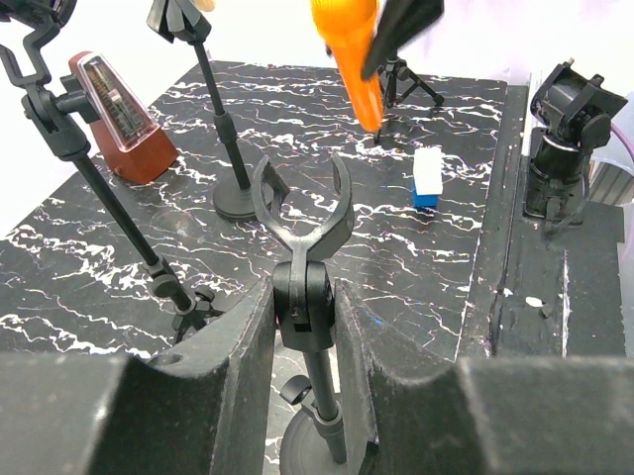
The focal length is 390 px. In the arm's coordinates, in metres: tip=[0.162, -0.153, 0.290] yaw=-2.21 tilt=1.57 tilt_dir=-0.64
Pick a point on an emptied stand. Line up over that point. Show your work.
Emptied stand: at (174, 19)
Where the gripper would land: (304, 288)
Error right in the picture ≈ -0.124 m
Error up in the picture ≈ 0.305 m
Picture right, in the arm's axes = (cos(yaw), sin(yaw)) = (cos(-2.21), sin(-2.21)) = (-0.597, -0.803)
Picture up, in the arm's axes = (-sin(yaw), cos(yaw)) = (0.803, -0.597)
Move = error right * picture right + error up * picture up = -0.124 * (-0.597, -0.803) + 0.305 * (0.803, -0.597) = (0.319, -0.083) m
Target = tip + move = (0.162, -0.153) + (0.319, -0.083) = (0.481, -0.236) m
Distance to move = sqrt(0.319^2 + (-0.083)^2) = 0.330 m
Lined up already (within 0.02 m)? 0.330 >= 0.02, so no
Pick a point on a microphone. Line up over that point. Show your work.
Microphone: at (344, 22)
Where the gripper would land: (304, 288)
Error right in the picture ≈ 0.028 m
Error up in the picture ≈ 0.199 m
Picture right, in the arm's axes = (cos(yaw), sin(yaw)) = (cos(-2.21), sin(-2.21)) = (-0.597, -0.803)
Picture up, in the arm's axes = (-sin(yaw), cos(yaw)) = (0.803, -0.597)
Move = error right * picture right + error up * picture up = 0.028 * (-0.597, -0.803) + 0.199 * (0.803, -0.597) = (0.143, -0.141) m
Target = tip + move = (0.162, -0.153) + (0.143, -0.141) = (0.305, -0.294) m
Distance to move = sqrt(0.143^2 + (-0.141)^2) = 0.201 m
Lined up already (within 0.02 m)? 0.201 >= 0.02, so no
